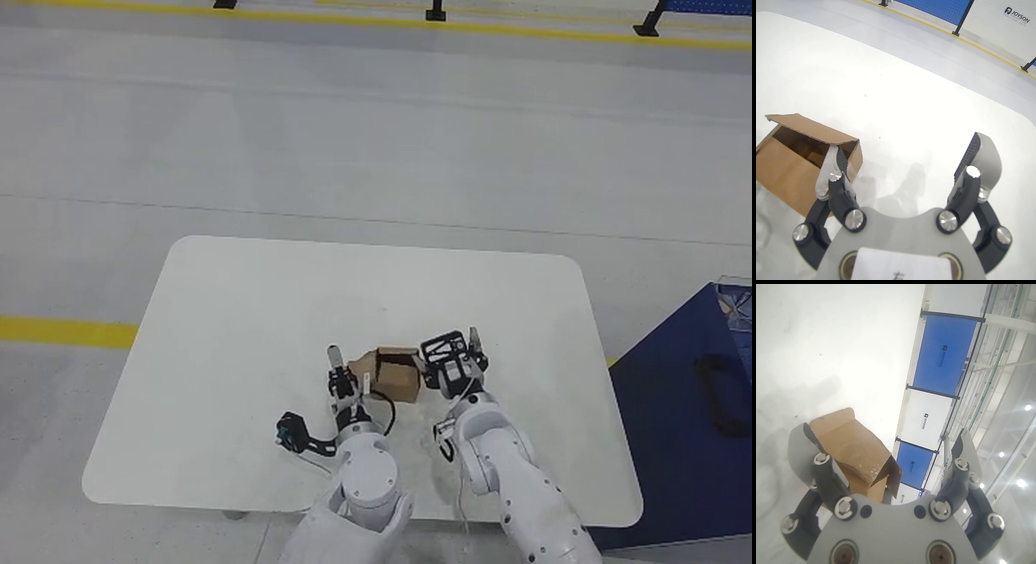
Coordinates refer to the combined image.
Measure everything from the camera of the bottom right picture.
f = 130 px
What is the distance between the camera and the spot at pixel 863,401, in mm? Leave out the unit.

232

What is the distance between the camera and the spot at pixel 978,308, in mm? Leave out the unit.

2163

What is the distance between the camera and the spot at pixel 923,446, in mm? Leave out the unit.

3442

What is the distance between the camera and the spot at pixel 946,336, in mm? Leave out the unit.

2516

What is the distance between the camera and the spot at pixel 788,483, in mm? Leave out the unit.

132

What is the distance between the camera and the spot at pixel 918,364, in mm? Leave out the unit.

2921

